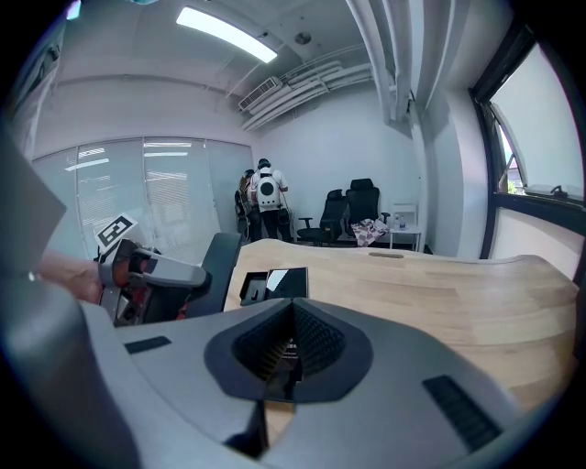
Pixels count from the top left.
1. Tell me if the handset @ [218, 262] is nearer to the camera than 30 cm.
yep
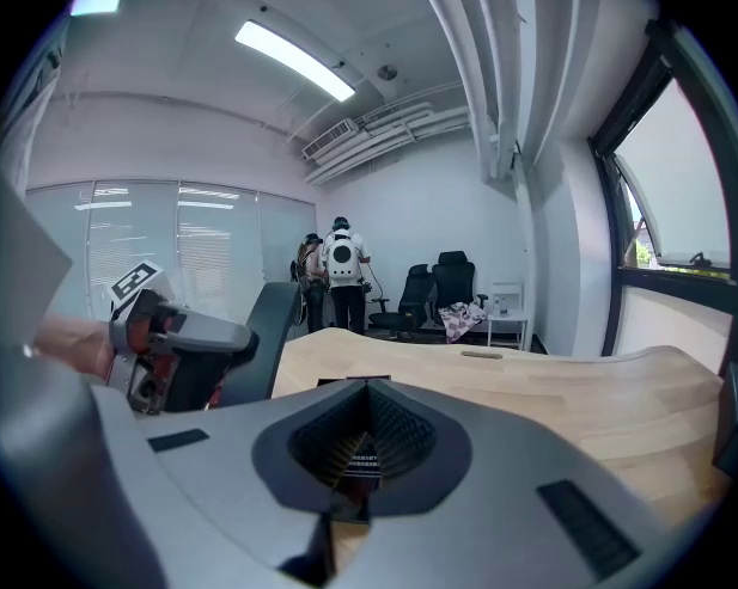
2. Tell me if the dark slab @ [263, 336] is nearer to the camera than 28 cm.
yep
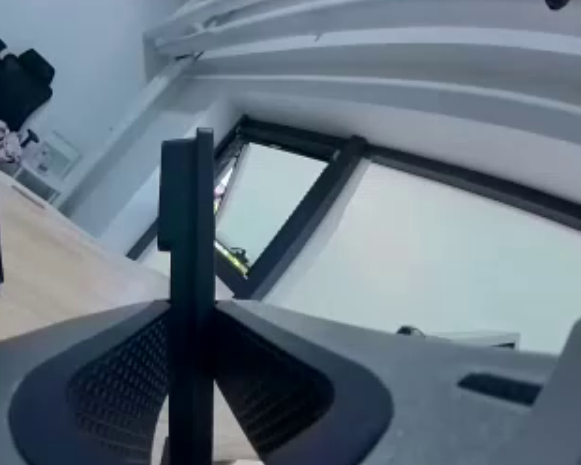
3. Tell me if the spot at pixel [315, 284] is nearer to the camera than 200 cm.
yep
